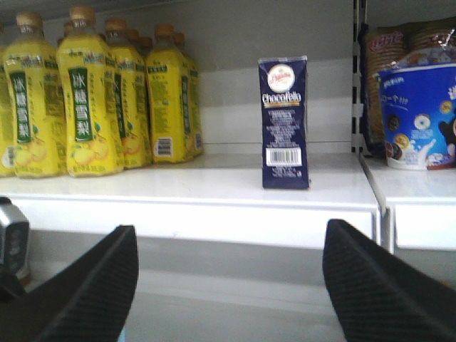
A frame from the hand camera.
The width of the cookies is 4 centimeters.
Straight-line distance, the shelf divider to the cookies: 31 centimeters.
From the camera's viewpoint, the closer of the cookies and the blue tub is the cookies.
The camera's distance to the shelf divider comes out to 57 centimeters.
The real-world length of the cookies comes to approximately 12 centimeters.
